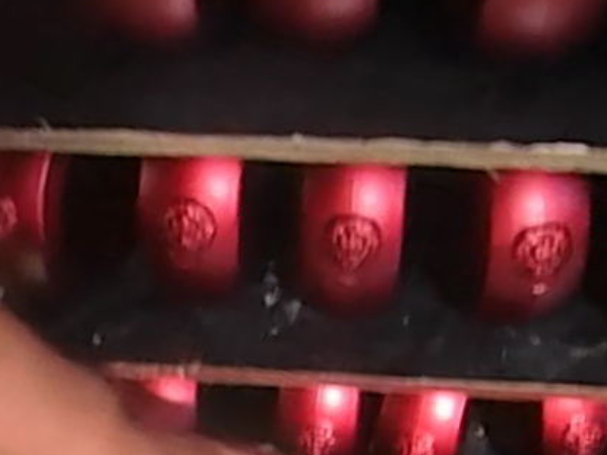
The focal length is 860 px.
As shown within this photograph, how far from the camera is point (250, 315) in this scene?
0.51 meters

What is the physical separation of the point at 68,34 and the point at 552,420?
365mm

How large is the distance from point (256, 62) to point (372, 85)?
0.180 feet

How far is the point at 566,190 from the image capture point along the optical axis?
439 millimetres

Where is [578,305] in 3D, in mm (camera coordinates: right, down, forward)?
(162, 46, 498)

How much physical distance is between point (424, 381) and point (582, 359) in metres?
0.10

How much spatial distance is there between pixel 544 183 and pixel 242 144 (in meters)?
0.16

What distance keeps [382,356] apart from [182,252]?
130 mm

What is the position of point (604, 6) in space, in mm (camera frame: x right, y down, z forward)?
(126, -93, 354)

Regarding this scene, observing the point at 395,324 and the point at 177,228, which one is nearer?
the point at 177,228

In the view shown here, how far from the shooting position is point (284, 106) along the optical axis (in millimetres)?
424

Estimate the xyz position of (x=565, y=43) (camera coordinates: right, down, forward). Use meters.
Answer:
(0.112, -0.079, 0.363)

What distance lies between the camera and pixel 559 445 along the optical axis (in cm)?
55.3

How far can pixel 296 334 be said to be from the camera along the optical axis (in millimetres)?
500

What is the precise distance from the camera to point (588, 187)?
442mm

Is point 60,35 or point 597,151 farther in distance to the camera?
point 60,35

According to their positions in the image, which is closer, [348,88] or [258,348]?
[348,88]

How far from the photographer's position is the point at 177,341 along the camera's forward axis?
1.647ft

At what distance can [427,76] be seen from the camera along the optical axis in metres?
0.39

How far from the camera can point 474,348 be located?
49.6 centimetres

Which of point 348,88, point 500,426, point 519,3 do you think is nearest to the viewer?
point 519,3

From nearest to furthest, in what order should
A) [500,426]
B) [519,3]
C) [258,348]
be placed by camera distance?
[519,3] < [258,348] < [500,426]

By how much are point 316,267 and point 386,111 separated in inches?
3.44
